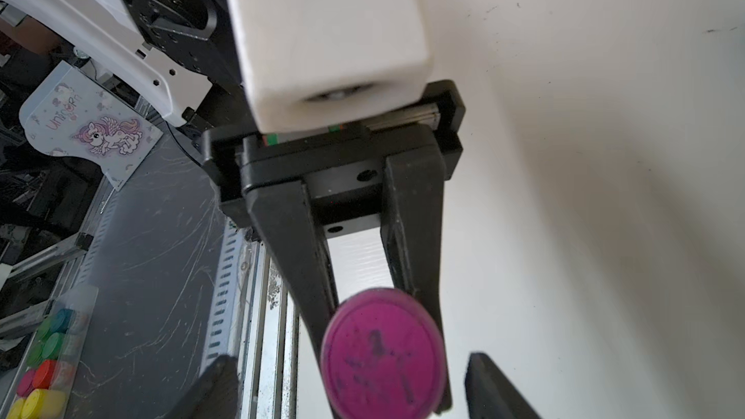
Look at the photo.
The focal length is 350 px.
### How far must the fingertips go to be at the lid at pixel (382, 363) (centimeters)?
1.1 centimeters

